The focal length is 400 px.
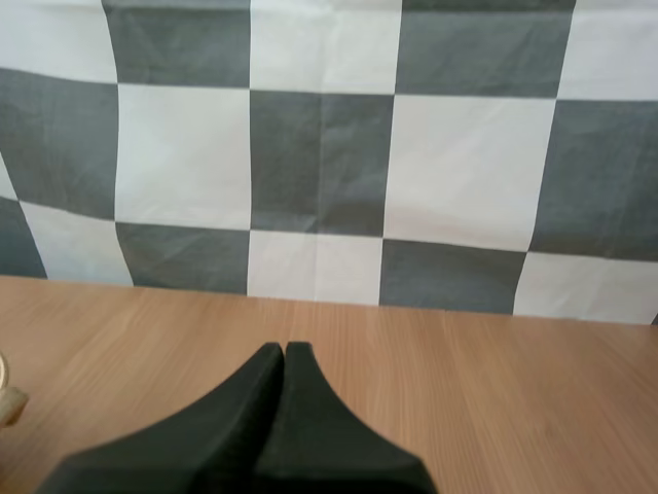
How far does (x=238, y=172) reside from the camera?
17.77 inches

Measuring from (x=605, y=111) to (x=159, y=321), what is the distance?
19.14 inches

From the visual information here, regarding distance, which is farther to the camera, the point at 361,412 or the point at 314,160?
the point at 314,160

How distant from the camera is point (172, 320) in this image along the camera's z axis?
0.418 meters

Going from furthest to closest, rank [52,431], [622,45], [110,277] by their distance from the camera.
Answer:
1. [110,277]
2. [622,45]
3. [52,431]

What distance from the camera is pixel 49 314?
417 millimetres

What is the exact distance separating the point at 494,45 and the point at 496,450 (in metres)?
0.356

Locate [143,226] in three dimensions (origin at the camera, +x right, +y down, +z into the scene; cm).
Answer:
(-22.1, -2.9, 46.8)

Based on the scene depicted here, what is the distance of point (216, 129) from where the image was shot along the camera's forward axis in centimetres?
44.1

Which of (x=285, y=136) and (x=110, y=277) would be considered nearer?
(x=285, y=136)

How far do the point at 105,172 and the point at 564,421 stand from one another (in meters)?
0.522

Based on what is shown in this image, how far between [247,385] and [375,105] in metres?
0.382

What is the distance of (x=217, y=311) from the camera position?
0.438 m

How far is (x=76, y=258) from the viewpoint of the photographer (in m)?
0.508

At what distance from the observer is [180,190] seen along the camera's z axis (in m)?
0.459

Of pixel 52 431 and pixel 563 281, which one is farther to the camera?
pixel 563 281

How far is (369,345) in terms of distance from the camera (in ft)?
1.297

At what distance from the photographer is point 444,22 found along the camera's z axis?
382mm

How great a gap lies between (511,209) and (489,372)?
16.9 cm

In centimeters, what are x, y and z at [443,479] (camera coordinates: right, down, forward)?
(7.5, 15.2, 26.4)

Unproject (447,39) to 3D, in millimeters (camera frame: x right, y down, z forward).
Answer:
(114, -207, 386)

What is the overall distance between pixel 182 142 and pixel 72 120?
0.129 m

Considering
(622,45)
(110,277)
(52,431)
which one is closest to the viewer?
(52,431)
